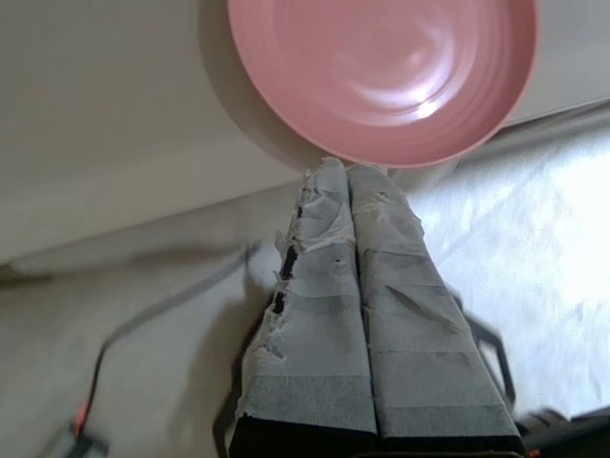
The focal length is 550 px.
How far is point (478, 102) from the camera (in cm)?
37.3
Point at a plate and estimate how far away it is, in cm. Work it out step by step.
Position in the image: (382, 31)
Edges: (232, 36), (538, 36)
Size in the image = 538 - 232 = 306 px
Actual size ≈ 20.1 cm
Distance = focal length * actual size / size in the image = 550 * 20.1 / 306 = 36.1 cm
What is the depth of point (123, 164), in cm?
32.4
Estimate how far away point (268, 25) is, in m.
0.35
